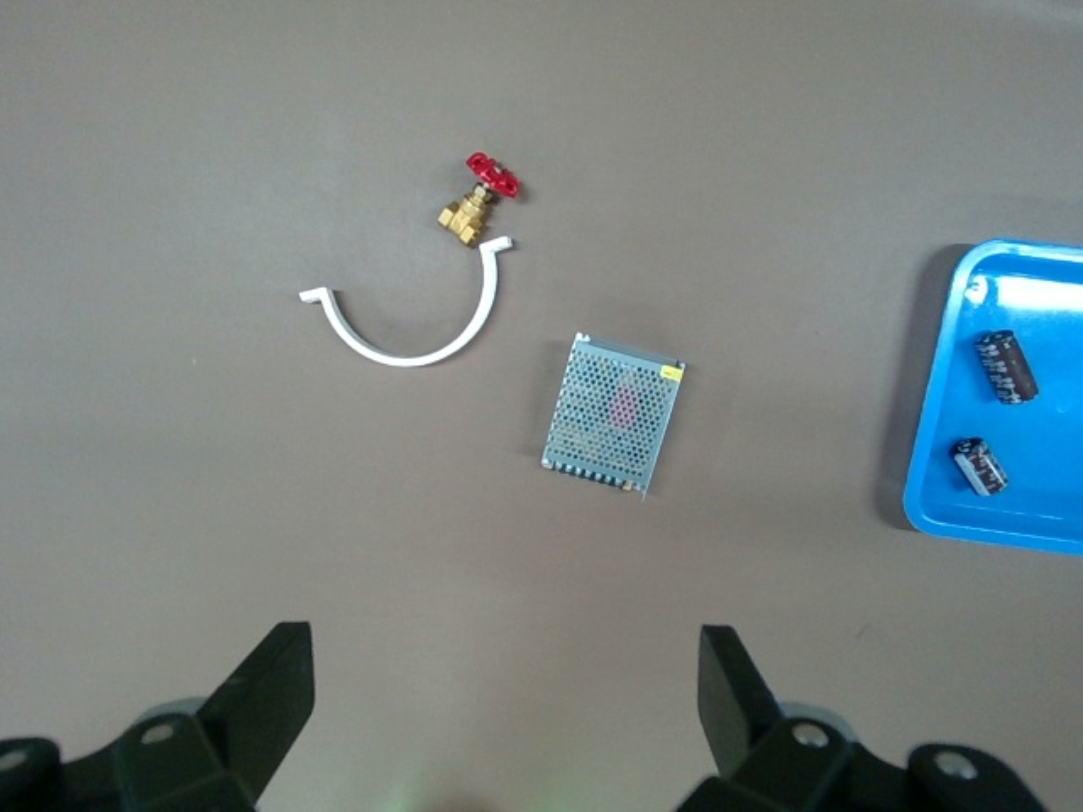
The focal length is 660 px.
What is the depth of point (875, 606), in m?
0.636
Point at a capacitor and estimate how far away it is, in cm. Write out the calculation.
Position in the image: (978, 467)
Edge pixels: (962, 441), (998, 494)
Size in pixels = sqrt((998 - 962)^2 + (494 - 441)^2) = 64 px
Physical size: about 5.7 cm
Distance = focal length * physical size / size in pixels = 660 * 5.7 / 64 = 58.8 cm
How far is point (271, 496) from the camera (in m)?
0.654
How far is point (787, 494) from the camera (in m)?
0.623
